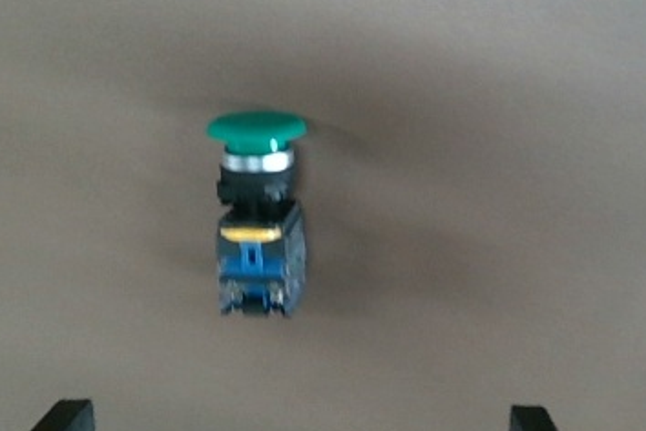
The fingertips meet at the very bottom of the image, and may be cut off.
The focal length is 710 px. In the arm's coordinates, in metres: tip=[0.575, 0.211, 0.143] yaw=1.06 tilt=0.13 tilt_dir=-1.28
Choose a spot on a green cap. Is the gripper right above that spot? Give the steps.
Green cap: pixel (250, 134)
Where the gripper would land: (357, 233)
Gap right in the picture ≈ -0.038 m
Gap up in the picture ≈ 0.049 m
Picture right, in the arm's axes = (cos(yaw), sin(yaw)) = (cos(1.06), sin(1.06)) = (0.489, 0.872)
Picture up, in the arm's axes = (-sin(yaw), cos(yaw)) = (-0.872, 0.489)
Move = gap right × picture right + gap up × picture up = -0.038 × (0.489, 0.872) + 0.049 × (-0.872, 0.489) = (-0.061, -0.009) m
Target = tip + move = (0.575, 0.211) + (-0.061, -0.009) = (0.514, 0.202) m
Length of the move = √((-0.061)² + (-0.009)²) = 0.062 m
Lined up (within 0.02 m)? 0.062 ≥ 0.02, so no
